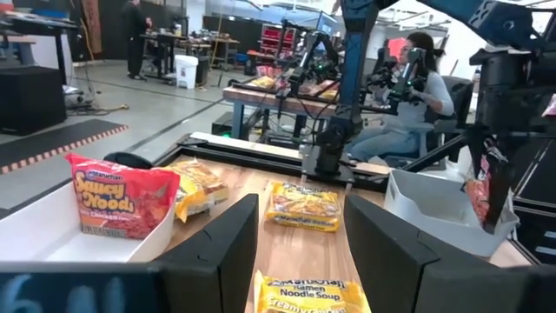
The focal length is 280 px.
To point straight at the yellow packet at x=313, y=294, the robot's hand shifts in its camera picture down.
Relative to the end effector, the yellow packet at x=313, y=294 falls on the right.
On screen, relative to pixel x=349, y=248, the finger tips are higher.
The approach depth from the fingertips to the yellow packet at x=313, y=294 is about 16 centimeters.
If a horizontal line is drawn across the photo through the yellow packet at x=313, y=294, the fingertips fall above it.
